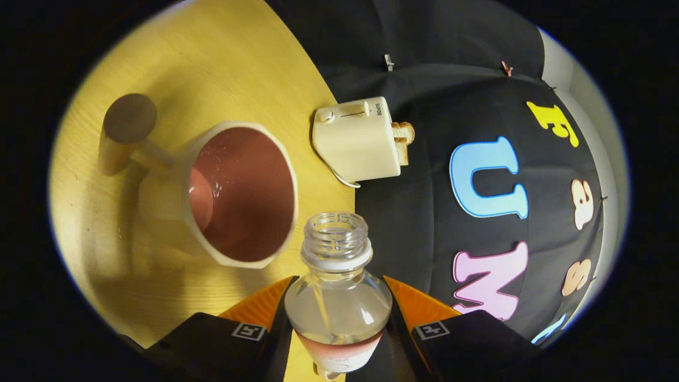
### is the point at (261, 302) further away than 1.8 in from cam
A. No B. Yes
B. Yes

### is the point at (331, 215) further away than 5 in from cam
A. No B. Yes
A. No

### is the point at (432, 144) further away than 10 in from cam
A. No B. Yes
B. Yes

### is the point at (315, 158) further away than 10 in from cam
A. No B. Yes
B. Yes

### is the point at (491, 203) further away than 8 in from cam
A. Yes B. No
A. Yes

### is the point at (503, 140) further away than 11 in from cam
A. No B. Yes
B. Yes

